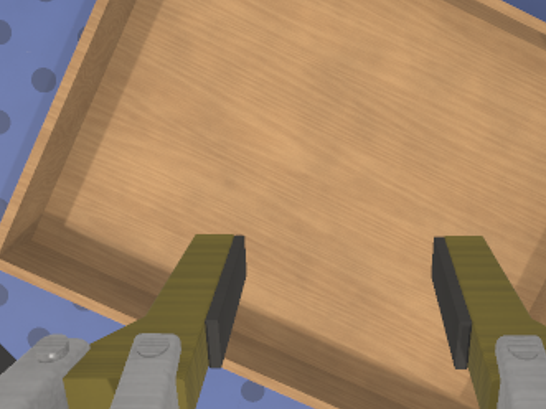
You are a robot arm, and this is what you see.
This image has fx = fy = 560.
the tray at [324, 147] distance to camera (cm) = 33.4
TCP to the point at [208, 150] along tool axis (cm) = 20.5
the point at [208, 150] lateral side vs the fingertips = left
